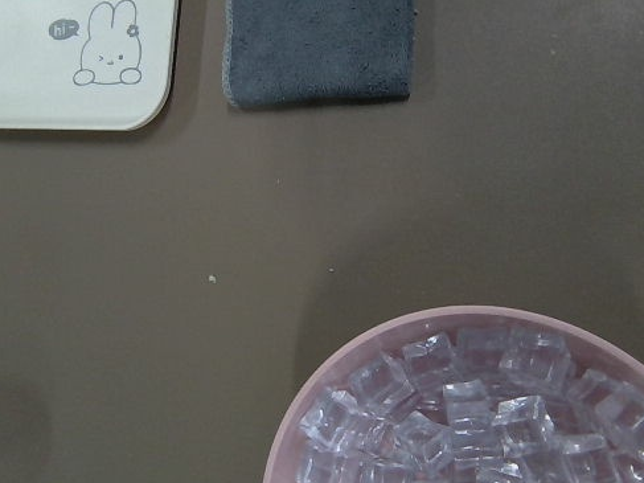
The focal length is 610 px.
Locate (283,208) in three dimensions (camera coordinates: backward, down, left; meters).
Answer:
(-0.397, -0.022, 0.025)

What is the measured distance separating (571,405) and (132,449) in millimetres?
290

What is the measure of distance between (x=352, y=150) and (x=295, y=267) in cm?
8.3

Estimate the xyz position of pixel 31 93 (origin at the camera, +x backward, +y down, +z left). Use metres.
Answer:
(-0.467, -0.114, 0.224)

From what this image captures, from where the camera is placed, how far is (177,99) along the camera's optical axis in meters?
0.427

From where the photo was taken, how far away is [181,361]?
0.414 meters

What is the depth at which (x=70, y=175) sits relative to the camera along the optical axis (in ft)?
1.486

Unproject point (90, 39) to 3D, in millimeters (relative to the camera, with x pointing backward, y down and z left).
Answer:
(-452, -151, 173)

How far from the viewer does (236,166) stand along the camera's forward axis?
409 millimetres

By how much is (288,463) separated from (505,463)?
0.349ft

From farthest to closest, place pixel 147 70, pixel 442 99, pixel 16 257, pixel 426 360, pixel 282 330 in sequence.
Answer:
pixel 16 257, pixel 147 70, pixel 282 330, pixel 442 99, pixel 426 360

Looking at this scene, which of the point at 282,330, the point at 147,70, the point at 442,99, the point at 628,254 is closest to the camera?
the point at 628,254

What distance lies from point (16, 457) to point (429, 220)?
349mm

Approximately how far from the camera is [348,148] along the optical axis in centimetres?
38.5

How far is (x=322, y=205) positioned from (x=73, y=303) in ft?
0.662

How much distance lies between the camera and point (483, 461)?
30.6 centimetres

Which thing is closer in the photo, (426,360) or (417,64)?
(426,360)

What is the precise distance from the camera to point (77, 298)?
44.5cm

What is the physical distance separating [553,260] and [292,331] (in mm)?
162

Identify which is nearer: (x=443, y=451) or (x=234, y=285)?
(x=443, y=451)

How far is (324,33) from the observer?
38.3 centimetres

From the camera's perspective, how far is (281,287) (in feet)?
1.295

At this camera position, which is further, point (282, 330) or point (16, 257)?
point (16, 257)
